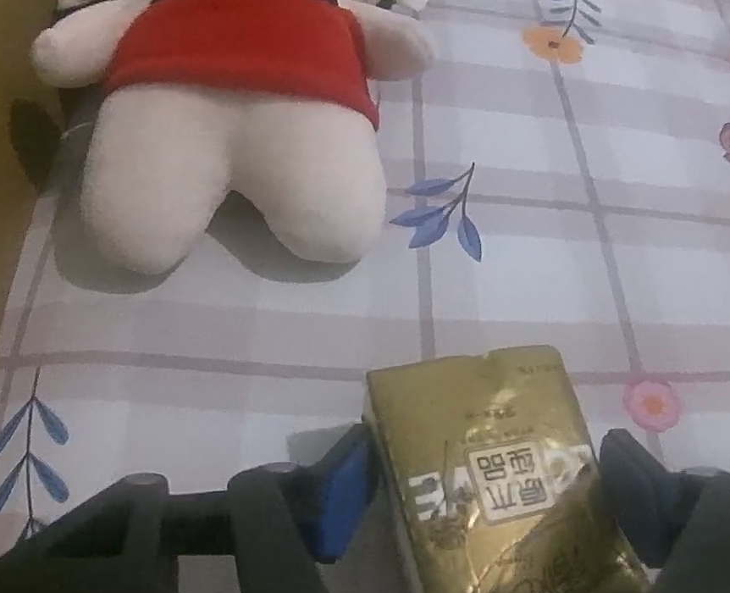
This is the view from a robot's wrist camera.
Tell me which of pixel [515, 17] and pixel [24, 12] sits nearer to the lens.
pixel [24, 12]

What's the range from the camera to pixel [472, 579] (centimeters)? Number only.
11.7

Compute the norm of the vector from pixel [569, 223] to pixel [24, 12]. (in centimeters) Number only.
23.2

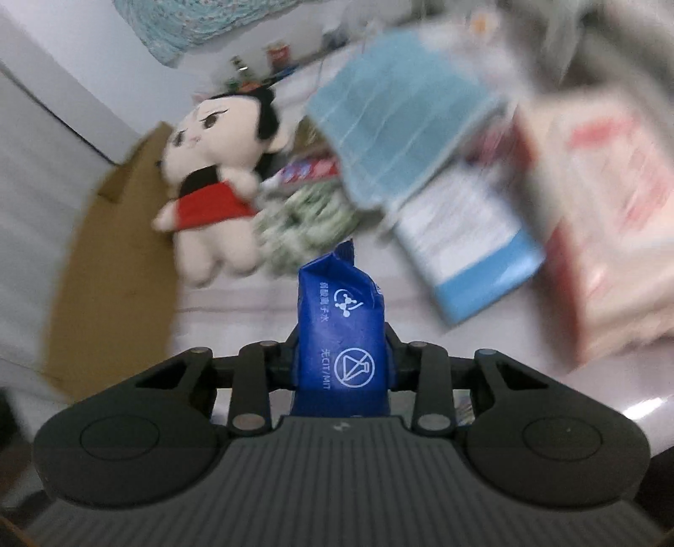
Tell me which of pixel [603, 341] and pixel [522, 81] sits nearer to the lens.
pixel [603, 341]

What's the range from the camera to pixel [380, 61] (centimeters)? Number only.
23.5

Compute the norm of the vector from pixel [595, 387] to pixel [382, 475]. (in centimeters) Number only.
17.0

